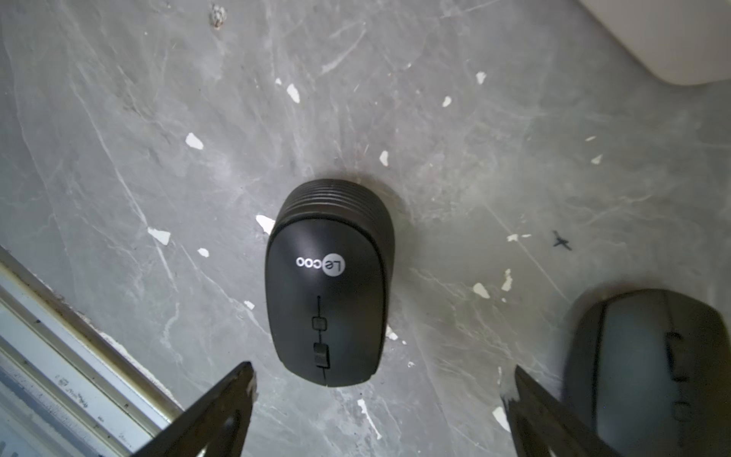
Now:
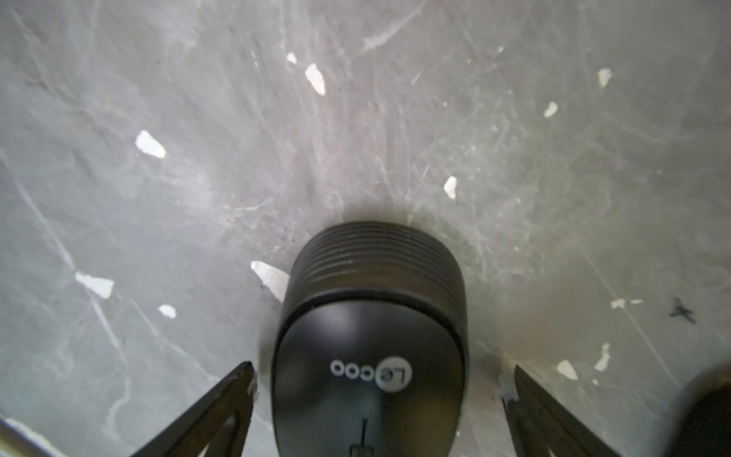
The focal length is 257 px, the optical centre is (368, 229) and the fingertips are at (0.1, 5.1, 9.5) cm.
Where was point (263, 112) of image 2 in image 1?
[261, 116]
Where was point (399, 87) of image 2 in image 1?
[346, 94]
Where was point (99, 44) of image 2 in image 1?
[166, 82]
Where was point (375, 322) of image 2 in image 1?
[321, 232]
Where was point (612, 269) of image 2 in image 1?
[505, 211]
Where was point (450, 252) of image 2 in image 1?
[382, 200]
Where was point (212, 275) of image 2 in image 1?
[231, 226]
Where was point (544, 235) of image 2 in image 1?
[452, 188]
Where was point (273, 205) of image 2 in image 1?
[269, 176]
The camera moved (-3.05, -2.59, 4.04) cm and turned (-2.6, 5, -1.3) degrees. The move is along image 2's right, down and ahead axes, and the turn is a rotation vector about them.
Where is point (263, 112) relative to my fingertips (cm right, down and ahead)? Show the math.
Same point in image 1: (261, 116)
Lens distortion: small
Without the rotation = (261, 116) rotated by (2.6, -5, 1.3) degrees = (234, 94)
Shift in x = 234 - 263 = -29 px
Pixels from centre = 234 - 368 = -134 px
Depth = (focal length × move right - pixels from centre × move ahead) / shift = (257 × (-3.05) - (-134) × 4.04) / (-29) = (-783.85 - (-541.36)) / (-29) = -242.49 / (-29) = 8.4 cm
Right of the camera ≈ -3.5 cm
Down from the camera ≈ -3.6 cm
From the fingertips = (right, down, depth) - fingertips = (-3.5, -3.6, 8.4) - (0.1, 5.1, 9.5) = (-3.6, -8.7, -1.1) cm
Would the fingertips close on that exact spot? no
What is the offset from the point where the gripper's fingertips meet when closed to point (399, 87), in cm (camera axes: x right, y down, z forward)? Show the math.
Same point in image 1: (346, 94)
Lens distortion: small
Without the rotation = (346, 94) rotated by (2.6, -5, 1.3) degrees = (326, 76)
Shift in x = 326 - 399 = -73 px
Pixels from centre = 326 - 368 = -42 px
Depth = (focal length × move right - pixels from centre × move ahead) / shift = (257 × (-3.05) - (-42) × 4.04) / (-73) = (-783.85 - (-169.68)) / (-73) = -614.17 / (-73) = 8.4 cm
Right of the camera ≈ 1.0 cm
Down from the camera ≈ -4.4 cm
From the fingertips = (right, down, depth) - fingertips = (1.0, -4.4, 8.4) - (0.1, 5.1, 9.5) = (0.9, -9.5, -1.1) cm
Would the fingertips close on that exact spot? no
